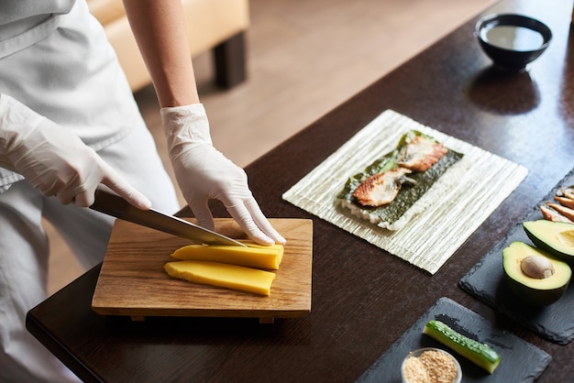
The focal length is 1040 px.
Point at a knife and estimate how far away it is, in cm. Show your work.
Location: (156, 219)
Edges: (95, 199), (244, 246)
Apparent size = sqrt((244 - 95)^2 + (246 - 199)^2) = 156 px
Physical size: about 17.7 cm
Depth = focal length * physical size / apparent size = 1040 * 17.7 / 156 = 118.0 cm
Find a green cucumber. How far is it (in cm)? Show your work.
Location: (464, 345)
Edges: (425, 324), (499, 364)
Apparent size = sqrt((499 - 425)^2 + (364 - 324)^2) = 84 px
Physical size: about 8.6 cm
Depth = focal length * physical size / apparent size = 1040 * 8.6 / 84 = 106.5 cm
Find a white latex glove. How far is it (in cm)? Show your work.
Location: (211, 173)
Edges: (163, 109), (260, 243)
Apparent size = sqrt((260 - 163)^2 + (243 - 109)^2) = 165 px
Physical size: about 19.7 cm
Depth = focal length * physical size / apparent size = 1040 * 19.7 / 165 = 124.2 cm
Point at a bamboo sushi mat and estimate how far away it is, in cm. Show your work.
Location: (431, 211)
Edges: (284, 192), (502, 200)
Apparent size = sqrt((502 - 284)^2 + (200 - 192)^2) = 218 px
Physical size: about 26.7 cm
Depth = focal length * physical size / apparent size = 1040 * 26.7 / 218 = 127.4 cm
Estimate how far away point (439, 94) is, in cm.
143.1
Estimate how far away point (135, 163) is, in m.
1.411
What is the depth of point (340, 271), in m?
1.174
